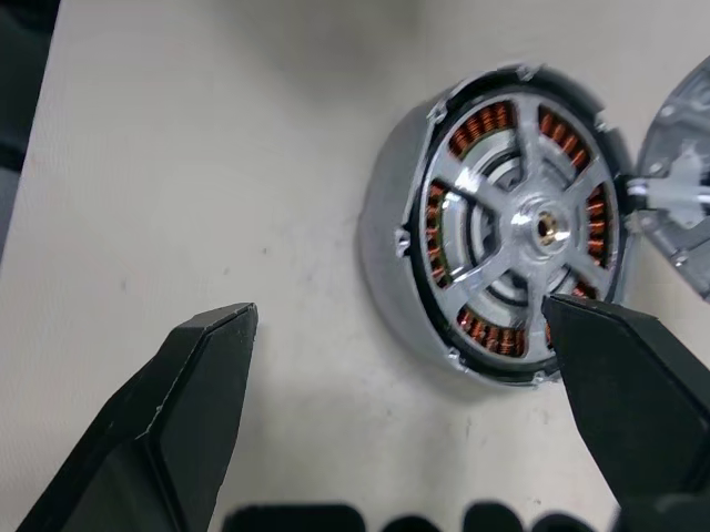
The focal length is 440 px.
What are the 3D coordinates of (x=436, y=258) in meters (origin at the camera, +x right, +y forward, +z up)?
(0.023, 0.122, 0.003)

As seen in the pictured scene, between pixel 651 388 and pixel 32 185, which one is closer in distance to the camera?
pixel 651 388

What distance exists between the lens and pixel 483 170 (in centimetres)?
12.8

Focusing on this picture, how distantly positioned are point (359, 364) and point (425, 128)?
0.071m

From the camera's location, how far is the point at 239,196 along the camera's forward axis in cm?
11.9

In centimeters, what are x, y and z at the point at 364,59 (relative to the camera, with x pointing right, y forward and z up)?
(0.4, 13.1, 6.4)

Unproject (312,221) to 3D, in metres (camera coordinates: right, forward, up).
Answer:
(-0.012, 0.127, 0.014)

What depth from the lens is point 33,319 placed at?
0.100 meters

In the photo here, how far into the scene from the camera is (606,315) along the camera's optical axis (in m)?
0.081

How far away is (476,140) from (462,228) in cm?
2.6

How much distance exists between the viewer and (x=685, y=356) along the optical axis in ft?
0.229

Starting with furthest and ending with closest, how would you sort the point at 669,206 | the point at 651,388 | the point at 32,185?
the point at 669,206, the point at 32,185, the point at 651,388

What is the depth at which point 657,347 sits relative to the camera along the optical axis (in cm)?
7.0

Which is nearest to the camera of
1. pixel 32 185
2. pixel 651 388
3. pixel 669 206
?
pixel 651 388

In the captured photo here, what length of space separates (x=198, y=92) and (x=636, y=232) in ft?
0.472

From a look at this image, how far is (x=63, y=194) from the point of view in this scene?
10.3 cm

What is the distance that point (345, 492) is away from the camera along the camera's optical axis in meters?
0.131

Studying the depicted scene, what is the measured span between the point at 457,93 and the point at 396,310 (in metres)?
0.063

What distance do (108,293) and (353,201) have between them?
0.071 metres

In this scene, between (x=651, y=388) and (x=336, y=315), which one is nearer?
(x=651, y=388)

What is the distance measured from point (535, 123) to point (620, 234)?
0.049m

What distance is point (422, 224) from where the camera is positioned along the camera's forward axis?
0.383 ft

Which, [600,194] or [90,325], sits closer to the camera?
[90,325]
